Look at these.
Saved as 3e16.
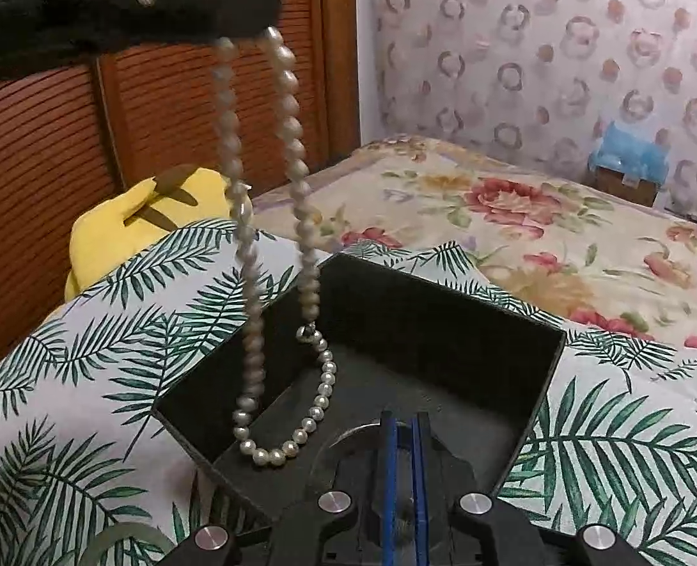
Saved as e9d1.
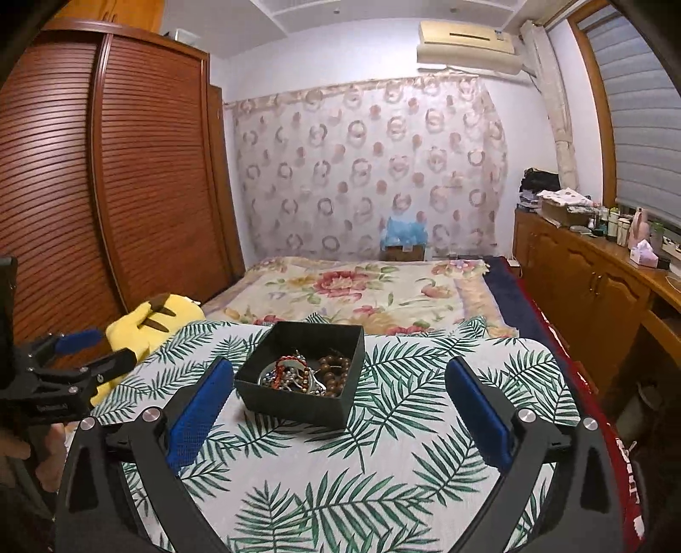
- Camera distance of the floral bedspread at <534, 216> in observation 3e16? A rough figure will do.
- About 37 inches.
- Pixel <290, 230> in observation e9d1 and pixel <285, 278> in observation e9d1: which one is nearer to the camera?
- Pixel <285, 278> in observation e9d1.
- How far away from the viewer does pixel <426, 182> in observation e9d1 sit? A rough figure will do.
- About 74 inches.
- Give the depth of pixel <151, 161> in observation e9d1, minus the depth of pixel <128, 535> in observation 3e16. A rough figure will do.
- 26 inches.
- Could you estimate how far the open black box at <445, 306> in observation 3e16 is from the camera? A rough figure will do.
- About 7 inches.
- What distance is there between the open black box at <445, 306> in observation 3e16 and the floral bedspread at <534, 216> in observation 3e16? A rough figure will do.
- About 35 inches.
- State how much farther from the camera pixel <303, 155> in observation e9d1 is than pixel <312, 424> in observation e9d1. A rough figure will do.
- About 67 inches.
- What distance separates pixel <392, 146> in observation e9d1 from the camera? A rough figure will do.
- About 72 inches.
